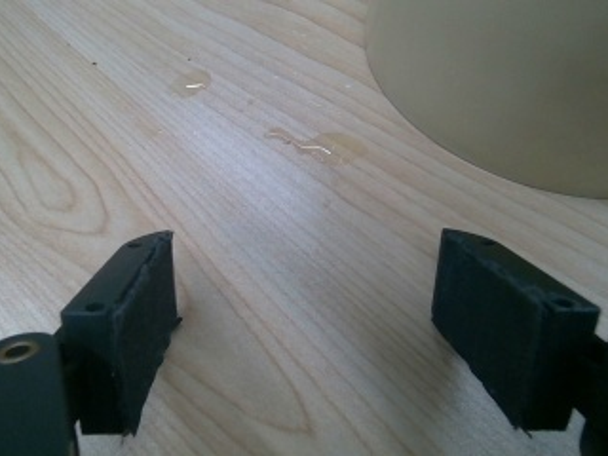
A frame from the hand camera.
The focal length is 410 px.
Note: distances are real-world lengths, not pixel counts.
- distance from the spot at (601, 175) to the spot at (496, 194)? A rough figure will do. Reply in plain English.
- The spot at (496, 194) lies at a distance from the spot at (601, 175) of about 1 in.
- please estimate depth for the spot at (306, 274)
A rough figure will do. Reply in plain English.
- The camera is separated from the spot at (306, 274) by 4 in.
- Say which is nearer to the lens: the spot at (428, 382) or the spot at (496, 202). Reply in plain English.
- When the spot at (428, 382) and the spot at (496, 202) are compared by distance to the camera, the closer is the spot at (428, 382).
